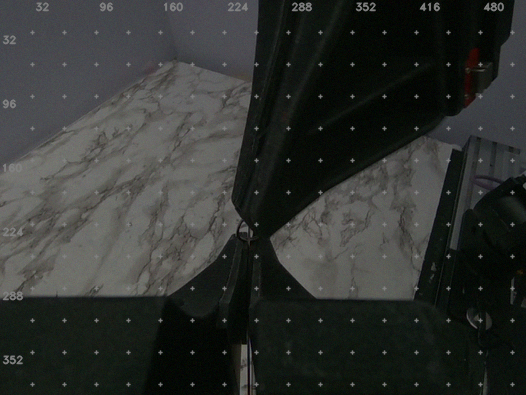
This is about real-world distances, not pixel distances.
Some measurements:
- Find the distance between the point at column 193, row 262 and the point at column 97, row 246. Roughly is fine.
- Approximately 148 mm.
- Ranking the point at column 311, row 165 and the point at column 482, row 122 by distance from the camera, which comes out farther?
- The point at column 482, row 122.
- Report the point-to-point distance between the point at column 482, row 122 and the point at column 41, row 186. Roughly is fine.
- Approximately 819 mm.
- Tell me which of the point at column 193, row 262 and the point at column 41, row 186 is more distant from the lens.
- The point at column 41, row 186.
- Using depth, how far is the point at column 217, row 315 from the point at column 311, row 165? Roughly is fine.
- Approximately 67 mm.
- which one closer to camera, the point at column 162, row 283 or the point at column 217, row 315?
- The point at column 217, row 315.
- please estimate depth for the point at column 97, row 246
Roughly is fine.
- Approximately 473 mm.
